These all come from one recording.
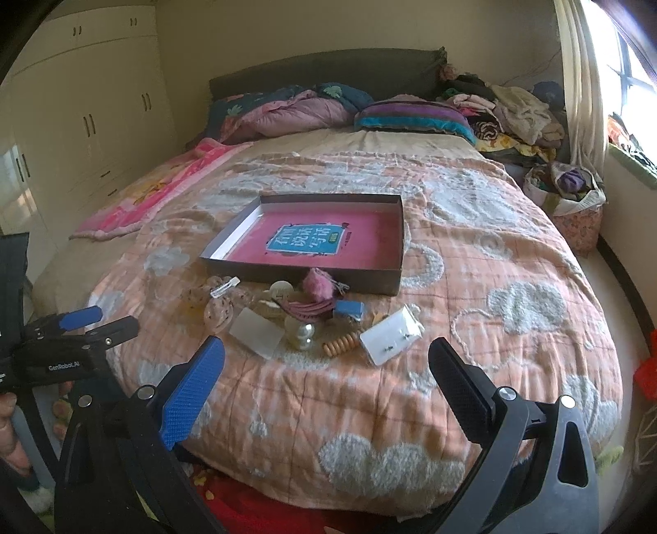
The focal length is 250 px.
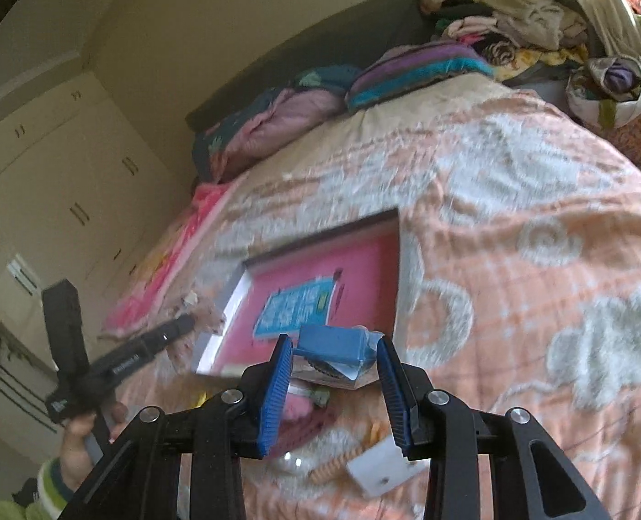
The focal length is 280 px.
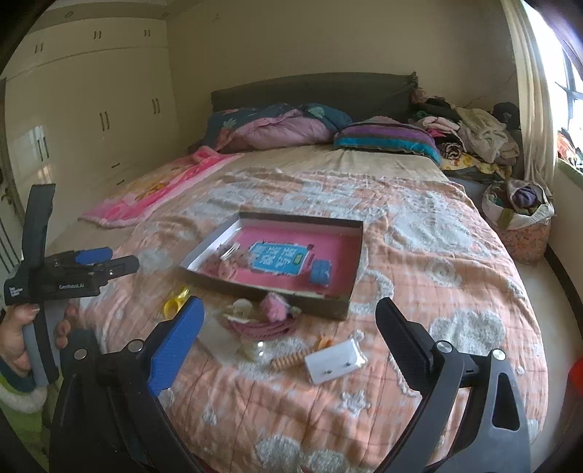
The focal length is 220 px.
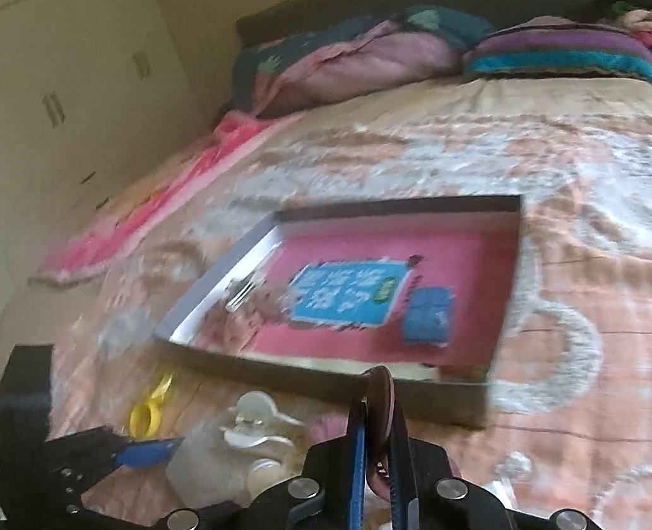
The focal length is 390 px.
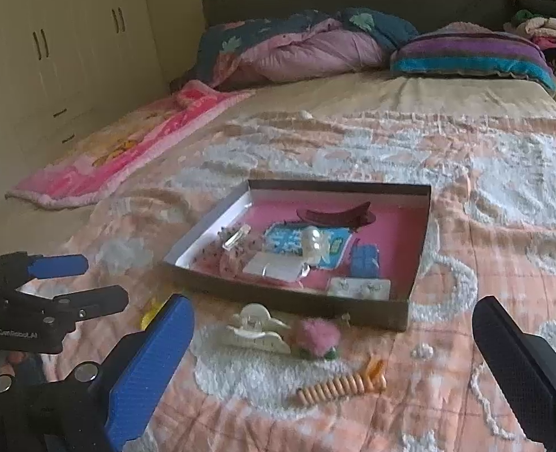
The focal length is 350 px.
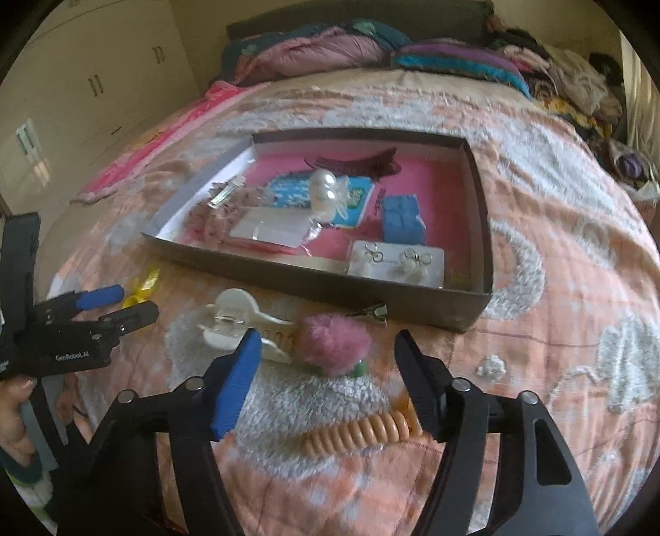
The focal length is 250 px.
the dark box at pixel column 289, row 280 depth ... 16 cm.
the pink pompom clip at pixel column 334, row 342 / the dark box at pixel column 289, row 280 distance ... 5 cm.
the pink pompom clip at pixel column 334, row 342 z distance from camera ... 13 cm.
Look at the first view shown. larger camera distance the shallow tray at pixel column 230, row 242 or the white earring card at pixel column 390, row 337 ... The shallow tray.
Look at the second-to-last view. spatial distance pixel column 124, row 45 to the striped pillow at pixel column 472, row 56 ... 267 cm.
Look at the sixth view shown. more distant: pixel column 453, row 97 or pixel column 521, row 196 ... Pixel column 453, row 97.
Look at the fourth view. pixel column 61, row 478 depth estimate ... 17 cm.
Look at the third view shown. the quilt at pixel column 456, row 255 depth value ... 36 cm.
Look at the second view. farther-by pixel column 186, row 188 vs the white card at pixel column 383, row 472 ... 270 cm.
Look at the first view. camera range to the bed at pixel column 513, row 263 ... 33 cm.
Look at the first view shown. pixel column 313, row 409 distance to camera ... 22 cm.
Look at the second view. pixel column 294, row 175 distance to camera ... 79 cm.
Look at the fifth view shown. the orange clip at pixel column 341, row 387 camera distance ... 27 cm.
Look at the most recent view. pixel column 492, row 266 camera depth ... 12 cm.
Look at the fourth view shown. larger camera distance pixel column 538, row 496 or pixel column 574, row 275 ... Pixel column 574, row 275.
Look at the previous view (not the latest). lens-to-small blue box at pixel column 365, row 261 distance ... 36 cm.
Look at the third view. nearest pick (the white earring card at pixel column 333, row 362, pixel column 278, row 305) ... The white earring card at pixel column 333, row 362.
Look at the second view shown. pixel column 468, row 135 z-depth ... 47 cm.
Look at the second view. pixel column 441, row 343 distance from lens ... 23 cm.
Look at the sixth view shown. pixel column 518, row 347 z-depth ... 12 cm.
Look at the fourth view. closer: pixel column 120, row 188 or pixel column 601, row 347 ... Pixel column 601, row 347.
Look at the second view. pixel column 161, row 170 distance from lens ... 264 cm.
